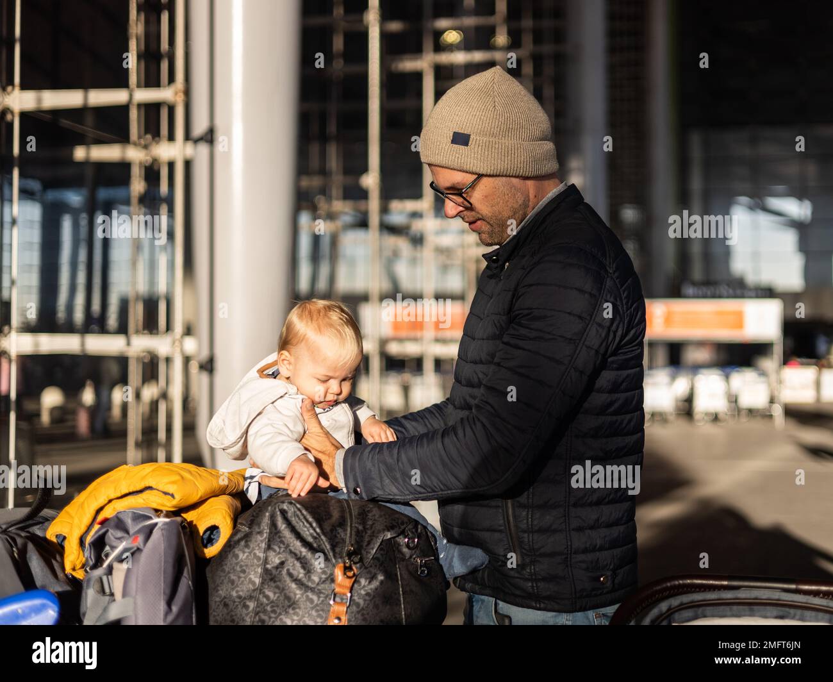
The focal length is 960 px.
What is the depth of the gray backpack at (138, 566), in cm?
194.3
